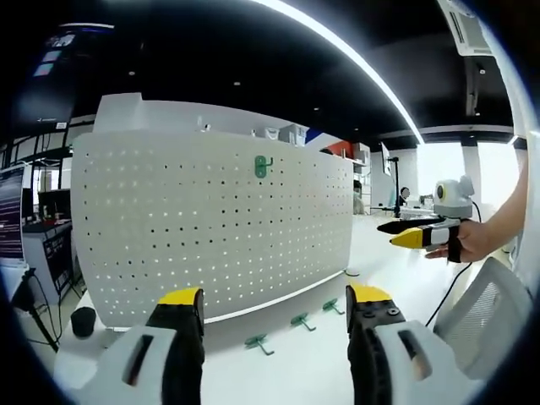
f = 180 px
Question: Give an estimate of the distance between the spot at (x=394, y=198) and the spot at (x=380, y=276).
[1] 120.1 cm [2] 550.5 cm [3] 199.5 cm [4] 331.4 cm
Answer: [3]

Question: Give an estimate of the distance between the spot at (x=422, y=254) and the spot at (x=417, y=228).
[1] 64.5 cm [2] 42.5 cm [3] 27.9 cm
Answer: [1]

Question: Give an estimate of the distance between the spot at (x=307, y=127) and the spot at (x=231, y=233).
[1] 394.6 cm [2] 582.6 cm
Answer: [1]

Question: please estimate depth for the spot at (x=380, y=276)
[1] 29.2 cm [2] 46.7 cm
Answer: [2]

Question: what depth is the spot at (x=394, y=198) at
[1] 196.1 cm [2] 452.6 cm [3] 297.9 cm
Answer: [1]

